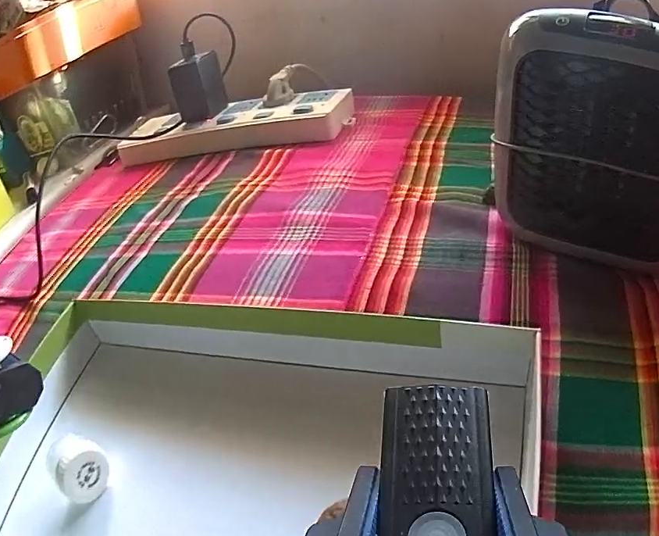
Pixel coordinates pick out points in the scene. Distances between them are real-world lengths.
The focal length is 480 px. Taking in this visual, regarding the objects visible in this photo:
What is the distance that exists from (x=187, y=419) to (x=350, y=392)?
76 millimetres

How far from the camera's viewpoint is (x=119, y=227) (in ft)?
1.246

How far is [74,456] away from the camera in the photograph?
0.560 feet

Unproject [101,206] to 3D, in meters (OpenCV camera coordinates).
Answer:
(-0.222, -0.067, 0.430)

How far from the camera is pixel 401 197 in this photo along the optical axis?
0.318 m

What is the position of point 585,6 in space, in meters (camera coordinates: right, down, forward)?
(0.242, -0.290, 0.399)

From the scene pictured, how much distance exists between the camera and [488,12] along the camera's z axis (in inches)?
17.83

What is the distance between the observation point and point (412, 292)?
241 mm

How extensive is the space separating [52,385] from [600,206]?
29.6 cm

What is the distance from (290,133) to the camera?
0.422 meters

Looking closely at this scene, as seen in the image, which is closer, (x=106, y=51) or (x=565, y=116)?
(x=565, y=116)

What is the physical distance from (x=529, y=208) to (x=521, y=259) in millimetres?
31

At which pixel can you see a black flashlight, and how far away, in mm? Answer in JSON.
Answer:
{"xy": [436, 509], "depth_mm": 92}

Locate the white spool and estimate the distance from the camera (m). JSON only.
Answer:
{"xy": [81, 472], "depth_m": 0.173}

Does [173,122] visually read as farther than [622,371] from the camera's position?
Yes

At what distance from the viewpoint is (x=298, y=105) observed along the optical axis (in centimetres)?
43.1

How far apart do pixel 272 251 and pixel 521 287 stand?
14.7 centimetres

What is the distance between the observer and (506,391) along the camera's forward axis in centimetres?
17.9

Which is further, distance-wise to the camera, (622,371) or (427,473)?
(622,371)
